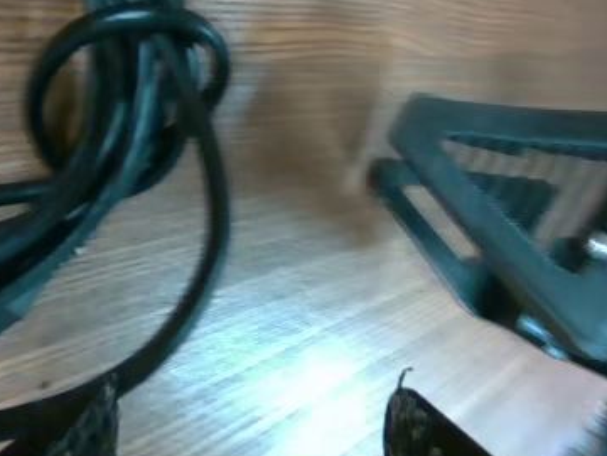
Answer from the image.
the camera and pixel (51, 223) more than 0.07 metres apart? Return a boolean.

True

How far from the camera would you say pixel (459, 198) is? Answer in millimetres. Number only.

156

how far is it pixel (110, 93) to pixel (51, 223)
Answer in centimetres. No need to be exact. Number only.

4

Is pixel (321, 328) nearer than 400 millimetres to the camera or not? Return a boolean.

True

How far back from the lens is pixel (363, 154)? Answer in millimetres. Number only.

253

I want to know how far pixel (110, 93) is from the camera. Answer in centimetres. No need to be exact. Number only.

15

